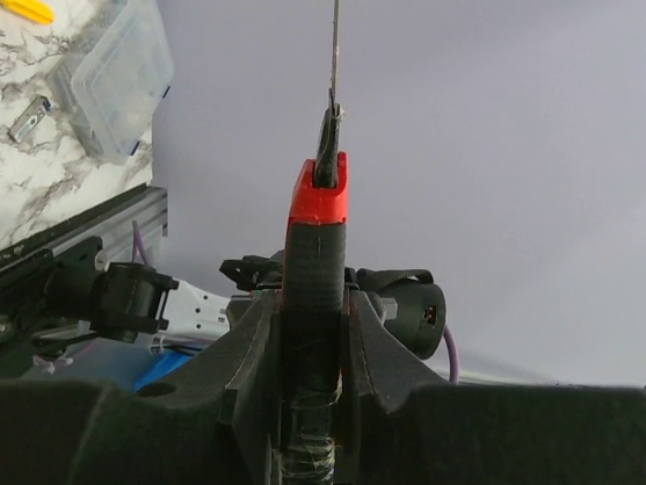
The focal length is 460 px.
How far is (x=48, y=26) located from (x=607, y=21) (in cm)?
72.1

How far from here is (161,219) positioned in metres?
0.830

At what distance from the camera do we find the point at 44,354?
55.7cm

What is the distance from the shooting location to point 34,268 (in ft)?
1.686

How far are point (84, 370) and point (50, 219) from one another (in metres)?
0.243

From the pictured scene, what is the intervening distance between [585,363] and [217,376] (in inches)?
36.43

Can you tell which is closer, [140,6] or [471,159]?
[140,6]

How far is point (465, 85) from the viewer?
68.6 cm

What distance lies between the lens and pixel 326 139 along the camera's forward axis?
11.2cm

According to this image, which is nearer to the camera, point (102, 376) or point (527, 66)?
point (527, 66)

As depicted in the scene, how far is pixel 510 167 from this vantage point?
2.363 feet

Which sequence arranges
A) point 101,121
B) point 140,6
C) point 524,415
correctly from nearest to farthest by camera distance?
point 524,415
point 101,121
point 140,6

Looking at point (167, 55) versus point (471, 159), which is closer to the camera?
point (167, 55)

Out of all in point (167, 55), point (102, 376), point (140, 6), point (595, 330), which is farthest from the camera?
point (595, 330)

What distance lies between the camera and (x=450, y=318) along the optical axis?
2.708ft

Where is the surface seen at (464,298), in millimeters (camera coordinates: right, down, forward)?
(254, 101, 809)

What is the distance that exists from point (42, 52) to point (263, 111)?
0.335 m

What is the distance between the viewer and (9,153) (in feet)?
1.514

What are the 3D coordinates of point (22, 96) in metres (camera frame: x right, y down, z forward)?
(-0.306, -0.148, 0.464)

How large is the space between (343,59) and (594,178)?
0.440 m

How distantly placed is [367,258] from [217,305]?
33.0 cm

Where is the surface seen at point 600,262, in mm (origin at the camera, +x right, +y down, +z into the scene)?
(473, 35, 757)

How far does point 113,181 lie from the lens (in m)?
0.661
